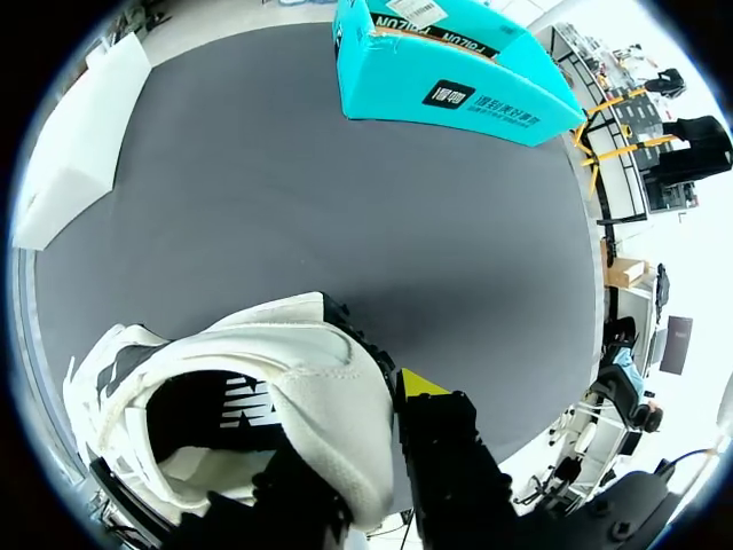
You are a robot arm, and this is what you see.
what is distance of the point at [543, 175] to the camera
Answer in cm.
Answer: About 39.3 cm.
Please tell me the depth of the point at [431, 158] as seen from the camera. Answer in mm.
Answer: The point at [431, 158] sits about 311 mm away.
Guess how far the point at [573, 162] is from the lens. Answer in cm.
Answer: Estimated at 44.8 cm.
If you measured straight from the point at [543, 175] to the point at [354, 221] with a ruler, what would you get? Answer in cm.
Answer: Looks like 41.9 cm.
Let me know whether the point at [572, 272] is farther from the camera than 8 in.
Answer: yes
